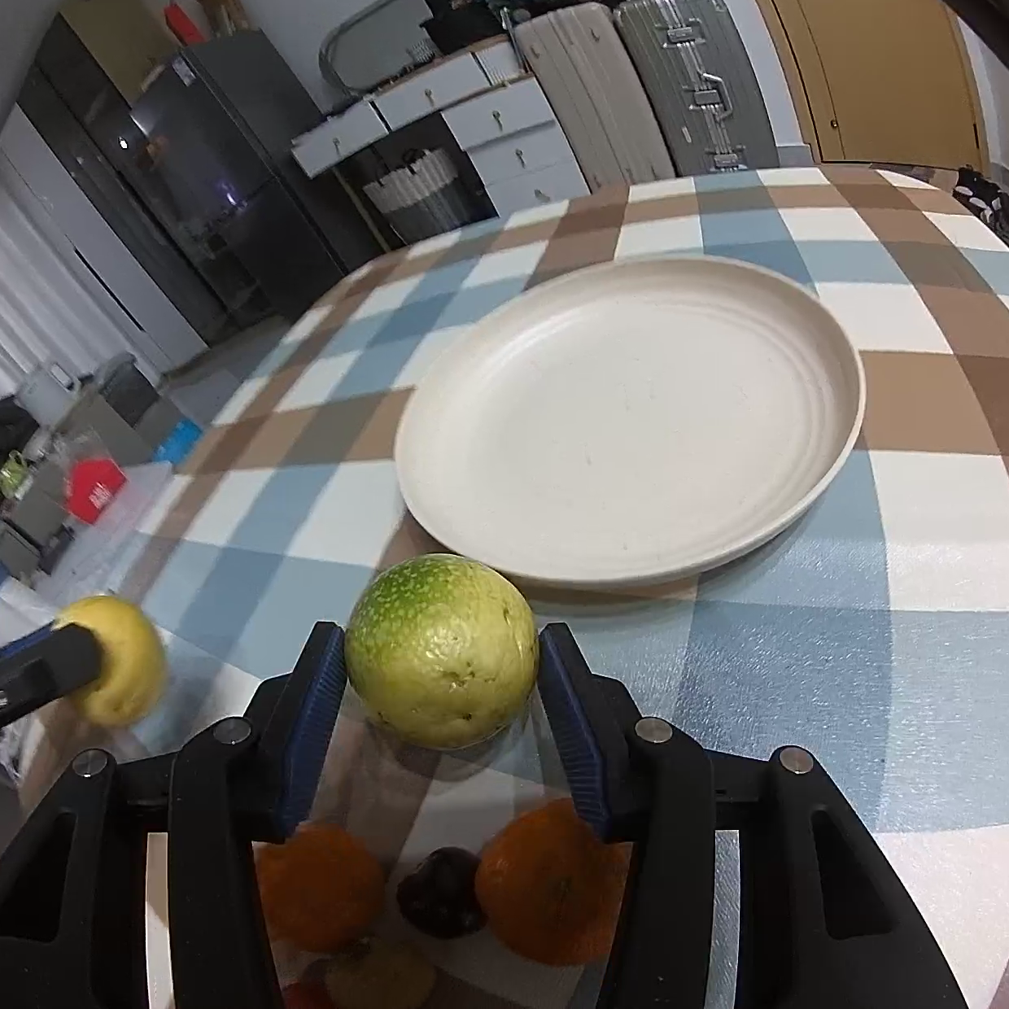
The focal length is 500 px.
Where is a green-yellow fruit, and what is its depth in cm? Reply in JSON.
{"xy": [443, 661], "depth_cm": 9.6}
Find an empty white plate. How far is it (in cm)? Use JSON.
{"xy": [629, 420], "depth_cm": 19.5}
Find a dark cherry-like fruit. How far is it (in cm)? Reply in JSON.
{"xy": [442, 900], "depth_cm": 9.6}
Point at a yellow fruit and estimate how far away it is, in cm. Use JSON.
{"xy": [120, 668], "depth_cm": 13.3}
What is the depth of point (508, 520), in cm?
19.1
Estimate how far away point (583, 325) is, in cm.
24.7
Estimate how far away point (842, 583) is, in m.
0.113
